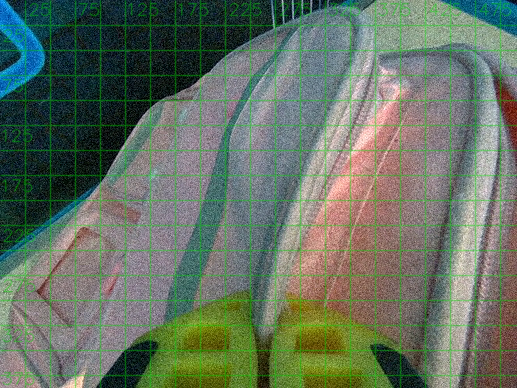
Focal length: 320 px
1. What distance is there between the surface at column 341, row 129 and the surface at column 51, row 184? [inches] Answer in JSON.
{"value_in": 15.4}
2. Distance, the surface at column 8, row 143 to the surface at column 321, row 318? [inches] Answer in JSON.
{"value_in": 14.0}
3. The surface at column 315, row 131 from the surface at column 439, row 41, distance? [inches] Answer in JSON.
{"value_in": 18.6}
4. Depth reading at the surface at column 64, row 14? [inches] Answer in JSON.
{"value_in": 10.5}
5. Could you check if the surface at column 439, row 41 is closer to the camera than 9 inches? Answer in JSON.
{"value": false}
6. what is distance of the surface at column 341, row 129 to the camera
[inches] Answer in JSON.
{"value_in": 3.0}
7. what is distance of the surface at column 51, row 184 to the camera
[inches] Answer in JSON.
{"value_in": 14.3}
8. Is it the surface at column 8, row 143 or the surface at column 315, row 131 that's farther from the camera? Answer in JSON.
{"value": "surface at column 8, row 143"}
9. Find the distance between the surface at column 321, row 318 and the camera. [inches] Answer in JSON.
{"value_in": 2.8}
